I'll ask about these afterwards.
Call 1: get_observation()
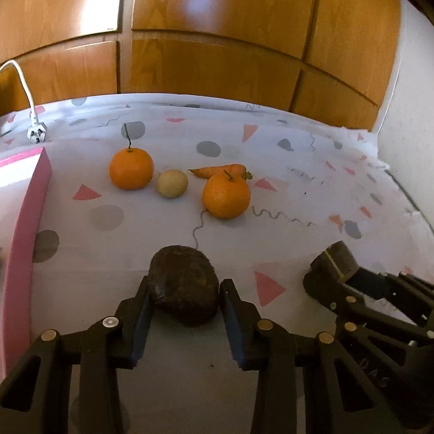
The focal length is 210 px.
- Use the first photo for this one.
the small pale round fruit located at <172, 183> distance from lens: 17.1 cm
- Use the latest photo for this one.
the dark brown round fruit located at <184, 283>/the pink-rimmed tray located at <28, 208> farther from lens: the pink-rimmed tray
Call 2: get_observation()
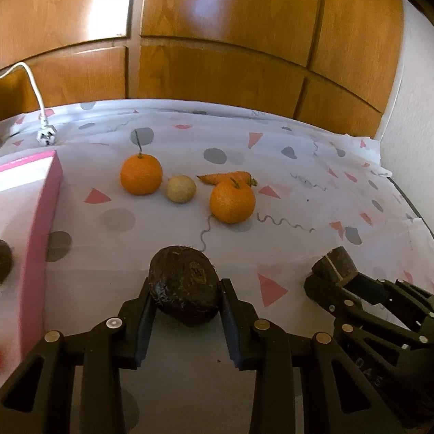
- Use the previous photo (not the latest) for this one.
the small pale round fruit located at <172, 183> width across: 2.8 cm
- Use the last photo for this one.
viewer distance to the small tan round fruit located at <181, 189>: 18.0 cm
